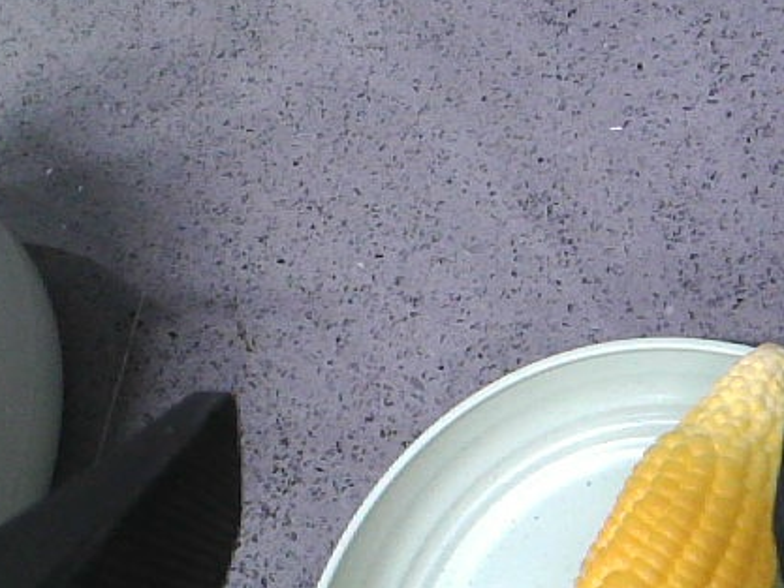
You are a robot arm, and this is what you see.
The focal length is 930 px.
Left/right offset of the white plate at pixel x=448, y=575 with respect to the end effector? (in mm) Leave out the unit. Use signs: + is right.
-18
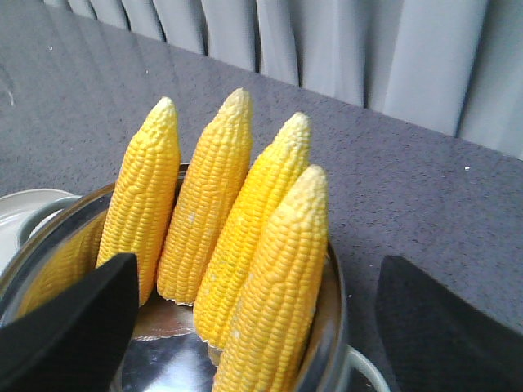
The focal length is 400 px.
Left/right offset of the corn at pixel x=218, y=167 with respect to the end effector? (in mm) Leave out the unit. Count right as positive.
-28
